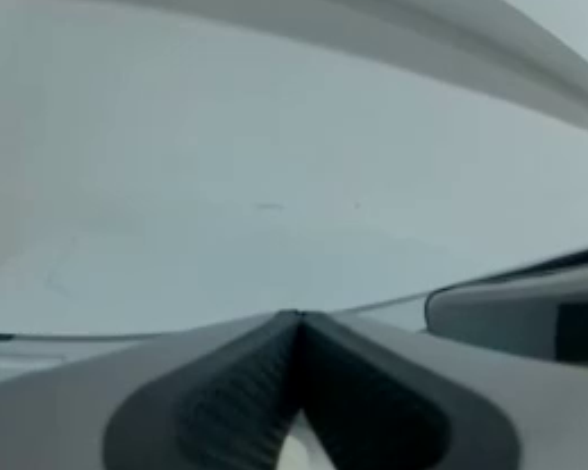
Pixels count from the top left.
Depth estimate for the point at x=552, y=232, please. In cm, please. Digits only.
100.2
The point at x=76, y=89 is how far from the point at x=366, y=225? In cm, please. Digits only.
52.2
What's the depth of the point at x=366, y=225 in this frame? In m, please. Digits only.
0.632
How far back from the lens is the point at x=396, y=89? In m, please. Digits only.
0.616
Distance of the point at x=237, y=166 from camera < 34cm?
no
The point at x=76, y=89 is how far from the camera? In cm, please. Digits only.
38.7
